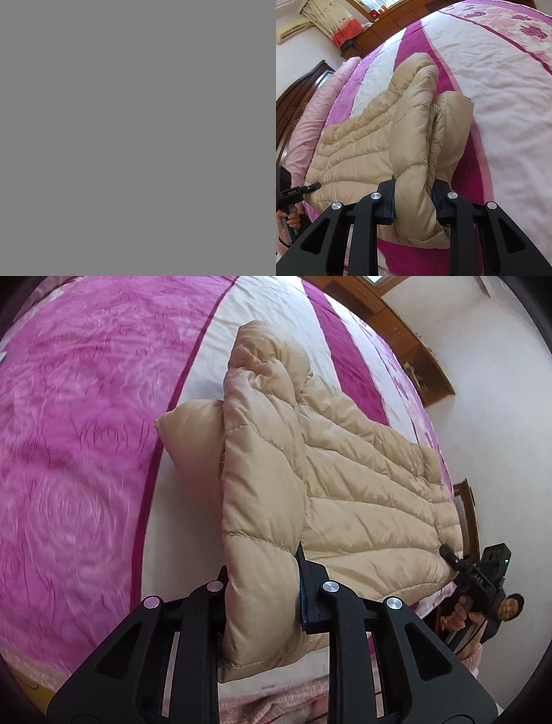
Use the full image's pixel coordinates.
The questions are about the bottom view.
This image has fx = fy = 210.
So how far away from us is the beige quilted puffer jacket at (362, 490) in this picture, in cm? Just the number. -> 17.8
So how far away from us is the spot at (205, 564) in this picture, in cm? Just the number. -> 15.6
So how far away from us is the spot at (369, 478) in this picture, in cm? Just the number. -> 19.2
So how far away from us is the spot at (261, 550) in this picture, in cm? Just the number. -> 7.9
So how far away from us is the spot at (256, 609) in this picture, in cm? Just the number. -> 6.7
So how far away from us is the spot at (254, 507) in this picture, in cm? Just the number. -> 8.4
